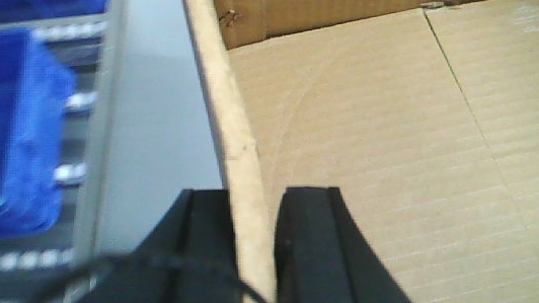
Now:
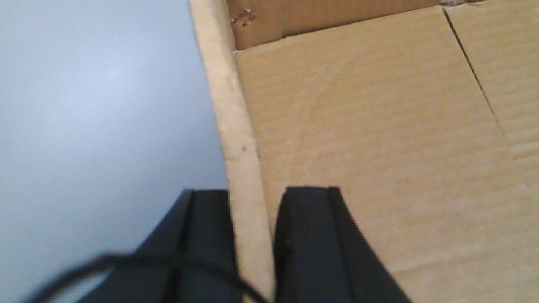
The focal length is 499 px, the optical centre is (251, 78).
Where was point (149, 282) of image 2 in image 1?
on the gripper
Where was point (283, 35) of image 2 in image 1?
[266, 37]
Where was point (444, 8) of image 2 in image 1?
[424, 11]
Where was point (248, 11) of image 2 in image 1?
[233, 12]
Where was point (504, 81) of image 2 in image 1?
[482, 83]
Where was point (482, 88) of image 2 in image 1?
[462, 90]
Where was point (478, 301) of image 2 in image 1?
[459, 299]
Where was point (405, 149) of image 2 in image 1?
[388, 149]
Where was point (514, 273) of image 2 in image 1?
[493, 270]
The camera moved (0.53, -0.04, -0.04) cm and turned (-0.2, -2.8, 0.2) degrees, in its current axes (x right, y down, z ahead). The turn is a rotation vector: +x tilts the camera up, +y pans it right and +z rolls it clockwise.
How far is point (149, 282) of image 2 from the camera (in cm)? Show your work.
Same point in image 1: it moves with the camera, so can't triangulate
Depth by eye ≈ 7.5 cm
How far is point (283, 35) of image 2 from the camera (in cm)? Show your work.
Same point in image 1: (266, 37)
Lens distortion: small
Without the rotation = (266, 37) rotated by (0.2, 2.8, -0.2) degrees = (290, 35)
Disparity in x = 290 - 283 = 7 px, too small to triangulate
Depth by eye ≈ 33.9 cm
